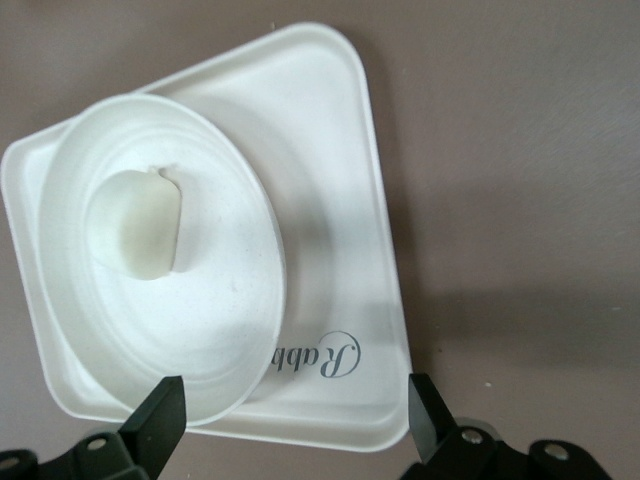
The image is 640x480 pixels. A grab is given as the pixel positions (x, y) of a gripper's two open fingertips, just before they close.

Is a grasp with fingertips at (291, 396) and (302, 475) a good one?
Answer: Yes

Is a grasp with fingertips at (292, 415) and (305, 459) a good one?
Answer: Yes

